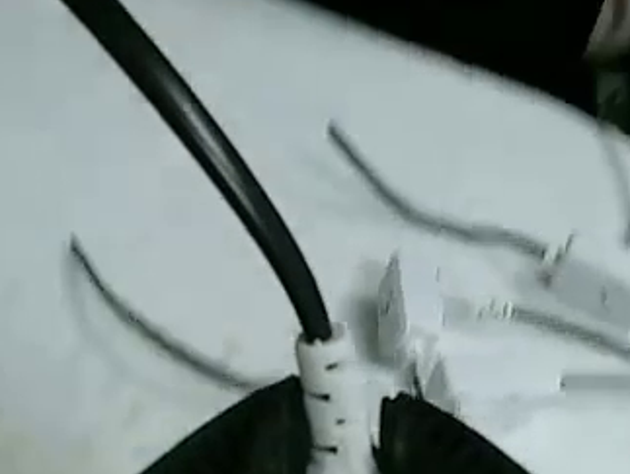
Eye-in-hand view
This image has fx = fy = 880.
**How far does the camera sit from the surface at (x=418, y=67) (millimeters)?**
about 552 mm

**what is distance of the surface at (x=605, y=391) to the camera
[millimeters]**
about 393 mm

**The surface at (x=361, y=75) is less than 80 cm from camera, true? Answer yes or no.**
yes

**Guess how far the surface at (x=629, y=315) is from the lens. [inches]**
about 16.3 in

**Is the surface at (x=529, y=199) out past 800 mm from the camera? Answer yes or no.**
no

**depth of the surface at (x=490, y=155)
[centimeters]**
about 50.0 cm

